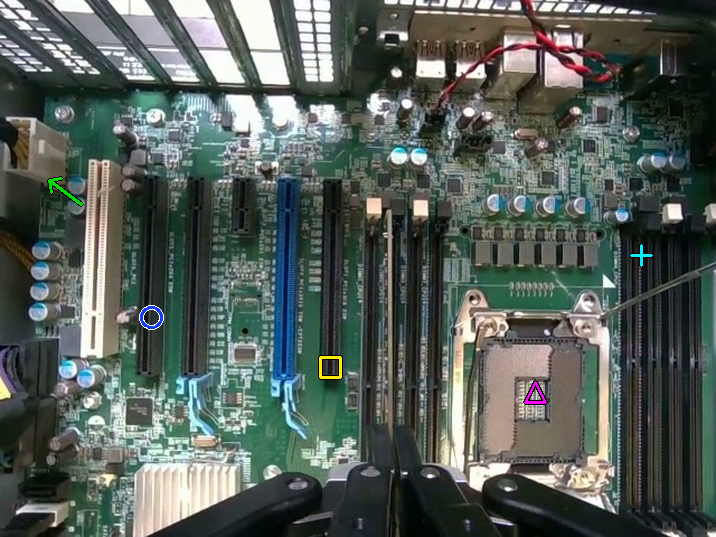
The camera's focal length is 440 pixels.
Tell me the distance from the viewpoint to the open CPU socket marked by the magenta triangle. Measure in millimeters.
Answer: 208 mm
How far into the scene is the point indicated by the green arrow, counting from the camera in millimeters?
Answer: 194 mm
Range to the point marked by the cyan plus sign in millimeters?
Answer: 212 mm
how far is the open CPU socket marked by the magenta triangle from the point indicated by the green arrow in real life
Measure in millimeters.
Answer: 242 mm
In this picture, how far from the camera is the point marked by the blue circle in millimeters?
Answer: 196 mm
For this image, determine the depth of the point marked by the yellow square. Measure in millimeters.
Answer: 200 mm
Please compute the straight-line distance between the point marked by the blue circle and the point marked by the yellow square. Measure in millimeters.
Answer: 83 mm
